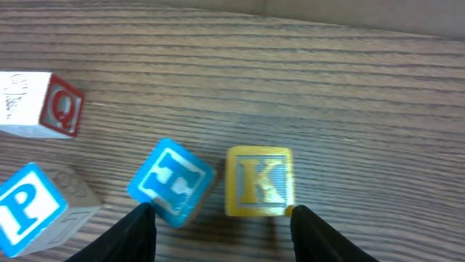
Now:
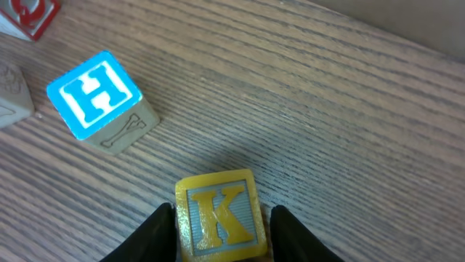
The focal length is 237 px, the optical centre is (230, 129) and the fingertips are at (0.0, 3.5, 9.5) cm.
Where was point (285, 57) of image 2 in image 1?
[305, 81]
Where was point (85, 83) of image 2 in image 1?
[158, 173]
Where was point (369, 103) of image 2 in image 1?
[390, 101]
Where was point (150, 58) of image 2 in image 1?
[186, 120]
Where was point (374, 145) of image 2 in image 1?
[406, 137]
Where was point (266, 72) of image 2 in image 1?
[293, 101]
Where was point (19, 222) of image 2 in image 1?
out of view
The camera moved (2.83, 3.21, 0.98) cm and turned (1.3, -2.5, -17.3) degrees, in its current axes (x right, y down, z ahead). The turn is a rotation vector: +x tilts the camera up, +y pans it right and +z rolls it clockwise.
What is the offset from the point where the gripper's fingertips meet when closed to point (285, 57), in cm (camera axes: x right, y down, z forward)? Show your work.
Same point in image 1: (305, 81)
Lens distortion: small
Without the rotation = (305, 81) rotated by (-1.3, 2.5, 17.3) degrees = (326, 112)
Shift in y = 112 − 57 = 55 px
Pixels from centre = 112 − 129 = -17 px
Depth = (focal length × move down − pixels from centre × move ahead) / shift = (237 × 3.21 − (-17) × 0.98) / 55 = (760.77 − (-16.66)) / 55 = 777.43 / 55 = 14.1 cm
Right of the camera = (x − centre x) × depth / focal length = (285 − 230) × 14.1 / 237 = 3.3 cm
Down from the camera = (y − centre y) × depth / focal length = (57 − 129) × 14.1 / 237 = -4.3 cm
From the fingertips = (right, down, depth) − fingertips = (3.3, -4.3, 14.1) − (0.0, 3.5, 9.5) = (3.3, -7.8, 4.6) cm
Between the fingers? no
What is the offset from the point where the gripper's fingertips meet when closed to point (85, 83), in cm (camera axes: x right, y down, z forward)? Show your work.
Same point in image 1: (158, 173)
Lens distortion: small
Without the rotation = (158, 173) rotated by (-1.3, 2.5, 17.3) degrees = (158, 156)
Shift in x = 158 − 85 = 73 px
Pixels from centre = 158 − 230 = -72 px
Depth = (focal length × move right − pixels from centre × move ahead) / shift = (237 × 2.83 − (-72) × 0.98) / 73 = (670.71 − (-70.56)) / 73 = 741.27 / 73 = 10.2 cm
Right of the camera = (x − centre x) × depth / focal length = (85 − 230) × 10.2 / 237 = -6.2 cm
Down from the camera = (y − centre y) × depth / focal length = (83 − 129) × 10.2 / 237 = -2.0 cm
From the fingertips = (right, down, depth) − fingertips = (-6.2, -2.0, 10.2) − (0.0, 3.5, 9.5) = (-6.2, -5.5, 0.7) cm
Between the fingers? no
